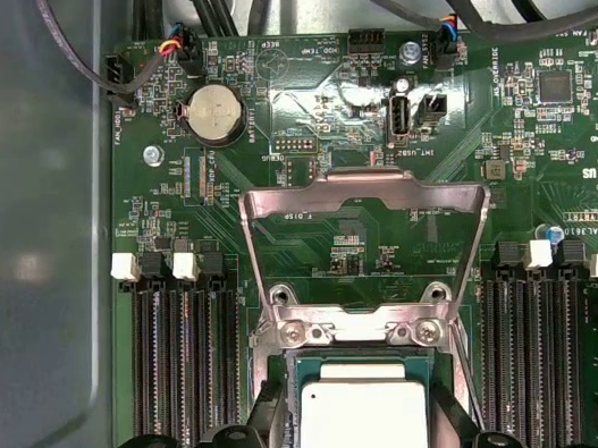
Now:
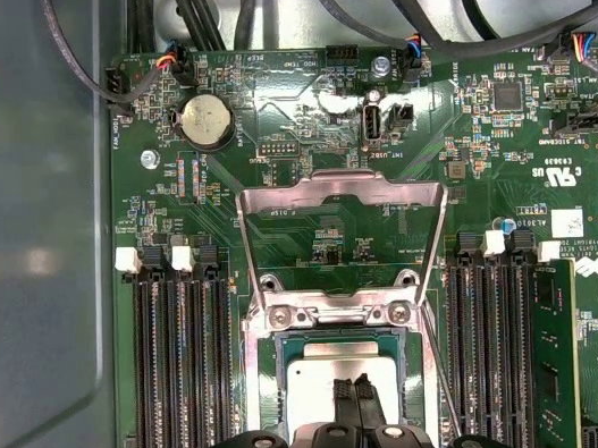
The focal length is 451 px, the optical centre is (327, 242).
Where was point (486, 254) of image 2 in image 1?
[529, 267]
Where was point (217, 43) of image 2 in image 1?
[229, 29]
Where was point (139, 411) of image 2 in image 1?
[137, 432]
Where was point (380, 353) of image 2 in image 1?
[407, 376]
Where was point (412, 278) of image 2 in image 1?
[442, 292]
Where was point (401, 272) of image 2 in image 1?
[430, 285]
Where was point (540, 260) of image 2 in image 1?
[593, 275]
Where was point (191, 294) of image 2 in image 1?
[195, 305]
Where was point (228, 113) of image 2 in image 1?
[239, 106]
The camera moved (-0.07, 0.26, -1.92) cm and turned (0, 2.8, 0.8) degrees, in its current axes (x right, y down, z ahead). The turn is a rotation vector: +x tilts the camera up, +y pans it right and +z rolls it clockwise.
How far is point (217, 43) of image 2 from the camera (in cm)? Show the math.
In image 1: (229, 29)
Lens distortion: small
With the camera's turn undone = (229, 29) rotated by (0, -2.8, -0.8) degrees = (203, 28)
Parallax in y = 28 − 43 = -15 px
Pixels from centre = 28 − 242 = -214 px
Depth = (focal length × move down − pixels from centre × move ahead) ÷ parallax = (451 × 0.26 − (-214) × (-1.92)) ÷ (-15) = (117.26 − 410.88) ÷ (-15) = -293.62 ÷ (-15) = 19.6 cm
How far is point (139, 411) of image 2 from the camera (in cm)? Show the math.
In image 1: (137, 432)
Lens distortion: small
With the camera's turn undone = (137, 432) rotated by (0, -2.8, -0.8) degrees = (113, 439)
Parallax in y = 439 − 411 = 28 px
Pixels from centre = 439 − 242 = 197 px
Depth = (focal length × move down − pixels from centre × move ahead) ÷ parallax = (451 × 0.26 − 197 × (-1.92)) ÷ 28 = (117.26 − (-378.24)) ÷ 28 = 495.5 ÷ 28 = 17.7 cm
